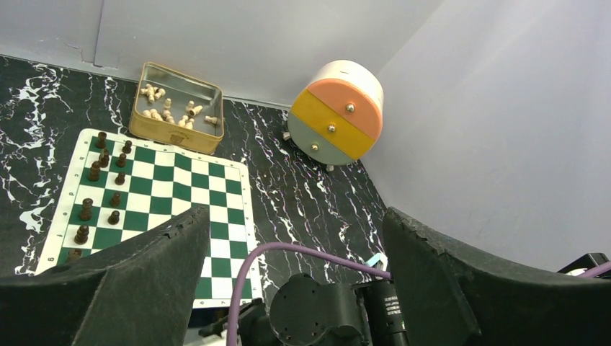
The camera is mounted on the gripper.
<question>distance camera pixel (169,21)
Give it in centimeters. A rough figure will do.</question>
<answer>About 66cm.</answer>
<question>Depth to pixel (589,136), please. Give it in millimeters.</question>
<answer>About 629mm.</answer>
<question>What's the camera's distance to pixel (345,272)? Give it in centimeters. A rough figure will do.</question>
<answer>About 71cm.</answer>
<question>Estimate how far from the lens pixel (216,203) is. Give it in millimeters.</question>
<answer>About 632mm.</answer>
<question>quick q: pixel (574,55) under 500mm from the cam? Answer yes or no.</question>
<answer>No.</answer>
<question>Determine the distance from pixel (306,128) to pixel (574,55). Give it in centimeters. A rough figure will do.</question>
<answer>About 60cm.</answer>
